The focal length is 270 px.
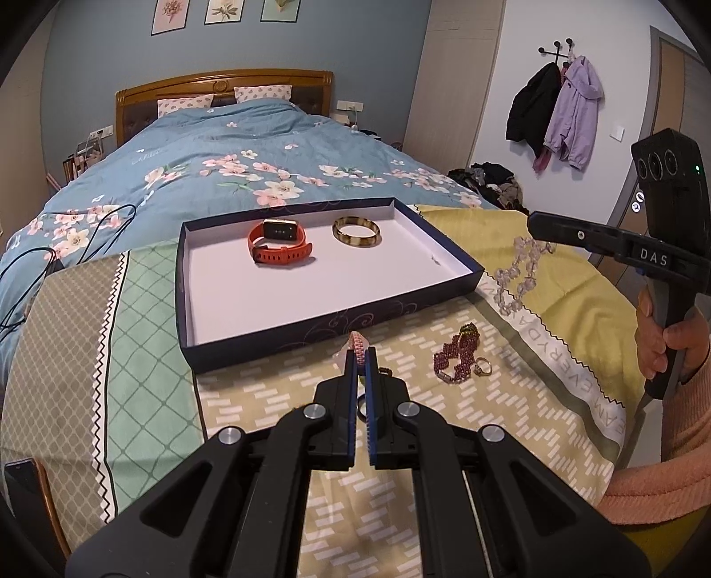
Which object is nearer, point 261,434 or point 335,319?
point 261,434

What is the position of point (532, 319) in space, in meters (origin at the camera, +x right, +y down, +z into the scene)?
(0.203, 0.039, 0.273)

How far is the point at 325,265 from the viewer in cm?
29.1

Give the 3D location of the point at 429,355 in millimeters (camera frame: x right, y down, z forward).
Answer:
(59, 58, 220)

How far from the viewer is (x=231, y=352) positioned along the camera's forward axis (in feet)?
0.56

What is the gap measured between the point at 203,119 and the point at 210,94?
1.216ft

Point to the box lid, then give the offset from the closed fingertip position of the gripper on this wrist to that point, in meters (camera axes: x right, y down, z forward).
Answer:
[231, 351], offset (-0.087, 0.010, 0.040)

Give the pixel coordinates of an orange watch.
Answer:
[279, 243]

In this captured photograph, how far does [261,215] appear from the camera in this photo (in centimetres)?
31.3

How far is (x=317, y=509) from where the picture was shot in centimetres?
11.7

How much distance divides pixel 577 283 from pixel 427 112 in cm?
239.7

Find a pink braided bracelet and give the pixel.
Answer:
[359, 347]

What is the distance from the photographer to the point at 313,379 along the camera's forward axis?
189 millimetres

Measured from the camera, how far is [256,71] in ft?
4.93

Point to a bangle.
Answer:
(356,231)

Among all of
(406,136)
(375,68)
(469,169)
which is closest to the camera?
(469,169)

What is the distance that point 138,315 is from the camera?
0.19 m

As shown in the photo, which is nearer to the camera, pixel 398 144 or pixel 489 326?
pixel 489 326

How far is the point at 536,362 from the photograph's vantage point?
0.743 ft

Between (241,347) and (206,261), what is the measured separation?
14.2 centimetres

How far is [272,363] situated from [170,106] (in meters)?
2.13
